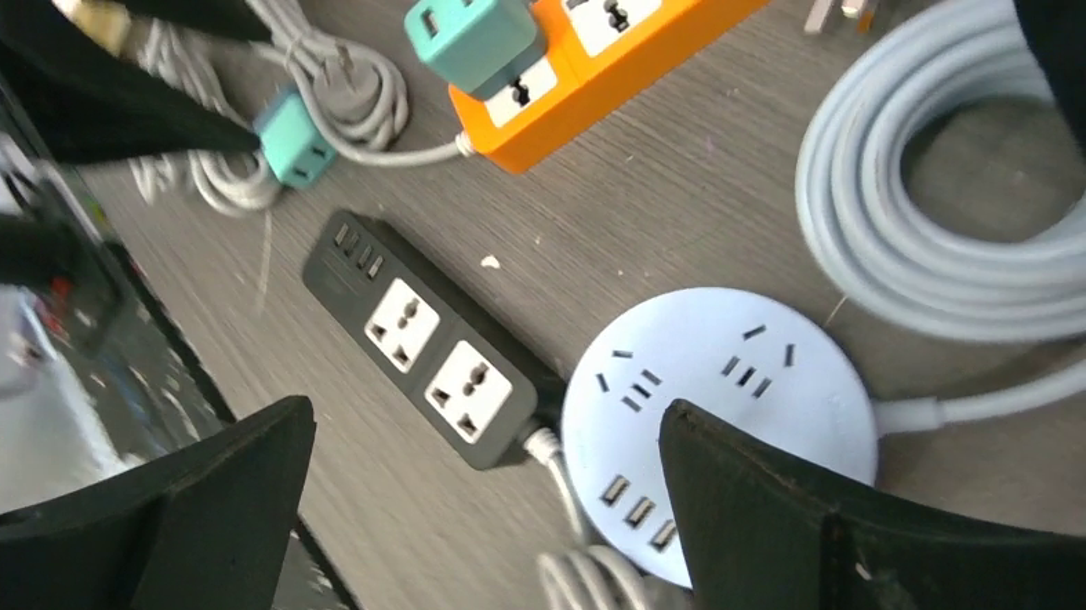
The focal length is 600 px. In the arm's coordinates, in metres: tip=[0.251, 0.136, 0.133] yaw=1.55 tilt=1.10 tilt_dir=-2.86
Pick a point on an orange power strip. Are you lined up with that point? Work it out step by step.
Orange power strip: at (605, 61)
Spot straight below the gripper: (608, 414)
Error right in the image: about 0.007 m
Error up in the image: about 0.142 m
Image right, in the arm's axes = (cos(yaw), sin(yaw)) = (cos(1.55), sin(1.55)) = (0.021, 1.000)
Image up, in the arm's axes = (-sin(yaw), cos(yaw)) = (-1.000, 0.021)
Move = error right * image right + error up * image up = 0.007 * (0.021, 1.000) + 0.142 * (-1.000, 0.021) = (-0.142, 0.010) m
Goal = tip + move = (0.251, 0.136) + (-0.142, 0.010) = (0.109, 0.146) m
Distance to move = sqrt((-0.142)^2 + 0.010^2) = 0.142 m
Lined up (within 0.02 m)? 0.142 >= 0.02, so no
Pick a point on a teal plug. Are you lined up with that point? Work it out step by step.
Teal plug: at (478, 40)
Spot straight below the gripper: (608, 414)
Error right in the image: about -0.032 m
Error up in the image: about 0.144 m
Image right, in the arm's axes = (cos(yaw), sin(yaw)) = (cos(1.55), sin(1.55)) = (0.021, 1.000)
Image up, in the arm's axes = (-sin(yaw), cos(yaw)) = (-1.000, 0.021)
Move = error right * image right + error up * image up = -0.032 * (0.021, 1.000) + 0.144 * (-1.000, 0.021) = (-0.145, -0.029) m
Goal = tip + move = (0.251, 0.136) + (-0.145, -0.029) = (0.106, 0.107) m
Distance to move = sqrt((-0.145)^2 + (-0.029)^2) = 0.148 m
Lined up (within 0.02 m)? 0.148 >= 0.02, so no
